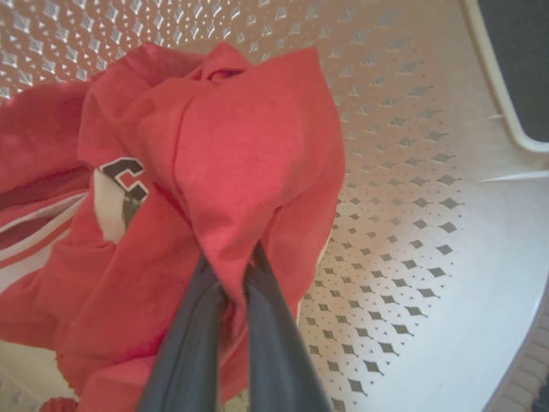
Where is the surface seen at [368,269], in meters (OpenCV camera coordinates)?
(0.059, 0.040, 0.188)

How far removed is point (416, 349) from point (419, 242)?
0.183 ft

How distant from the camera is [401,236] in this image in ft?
0.577

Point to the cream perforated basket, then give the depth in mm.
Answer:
(420, 229), 168 mm

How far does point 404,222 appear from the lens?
17.4 centimetres

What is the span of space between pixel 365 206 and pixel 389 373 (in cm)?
9.4

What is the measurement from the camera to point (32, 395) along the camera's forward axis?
0.152 m

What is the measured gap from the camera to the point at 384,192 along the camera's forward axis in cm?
17.8

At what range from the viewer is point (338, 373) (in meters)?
0.159

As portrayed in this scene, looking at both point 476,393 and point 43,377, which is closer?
point 476,393

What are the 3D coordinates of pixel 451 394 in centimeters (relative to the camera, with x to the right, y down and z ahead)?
(7.6, 8.1, 12.8)

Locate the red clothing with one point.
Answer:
(232, 148)

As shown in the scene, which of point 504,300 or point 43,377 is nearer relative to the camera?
point 504,300

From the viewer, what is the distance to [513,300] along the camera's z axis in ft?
0.440

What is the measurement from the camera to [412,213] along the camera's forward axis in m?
0.170

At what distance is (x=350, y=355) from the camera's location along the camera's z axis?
0.533 feet

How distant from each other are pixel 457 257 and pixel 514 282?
2.5cm

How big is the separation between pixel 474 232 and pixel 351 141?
7.9cm

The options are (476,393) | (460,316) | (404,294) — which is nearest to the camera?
(476,393)
